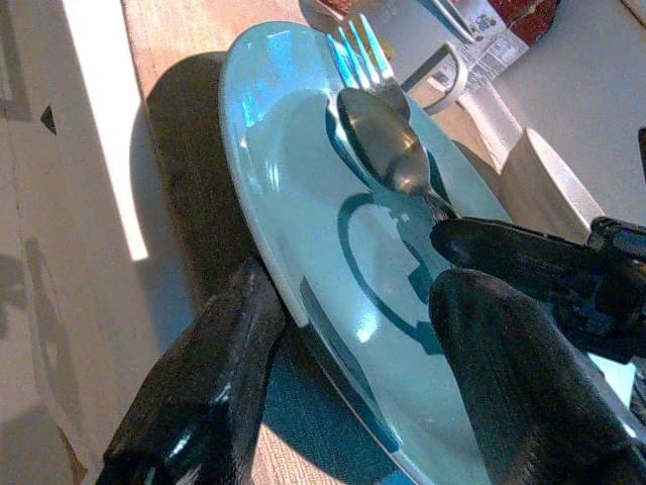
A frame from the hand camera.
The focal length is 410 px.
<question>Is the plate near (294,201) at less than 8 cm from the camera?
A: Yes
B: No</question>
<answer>B: No</answer>
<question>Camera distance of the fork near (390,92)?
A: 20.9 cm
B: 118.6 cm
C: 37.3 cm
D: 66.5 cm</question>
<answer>A: 20.9 cm</answer>
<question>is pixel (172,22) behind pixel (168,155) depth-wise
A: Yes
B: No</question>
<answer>A: Yes</answer>
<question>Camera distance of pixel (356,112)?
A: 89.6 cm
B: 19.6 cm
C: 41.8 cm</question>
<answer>B: 19.6 cm</answer>
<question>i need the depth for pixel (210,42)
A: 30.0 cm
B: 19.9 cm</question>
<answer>B: 19.9 cm</answer>
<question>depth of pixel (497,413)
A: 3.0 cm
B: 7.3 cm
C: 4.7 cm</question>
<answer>B: 7.3 cm</answer>
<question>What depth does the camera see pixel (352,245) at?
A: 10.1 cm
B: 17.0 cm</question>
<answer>B: 17.0 cm</answer>
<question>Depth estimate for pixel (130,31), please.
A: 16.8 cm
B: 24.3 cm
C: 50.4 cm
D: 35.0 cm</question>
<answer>A: 16.8 cm</answer>
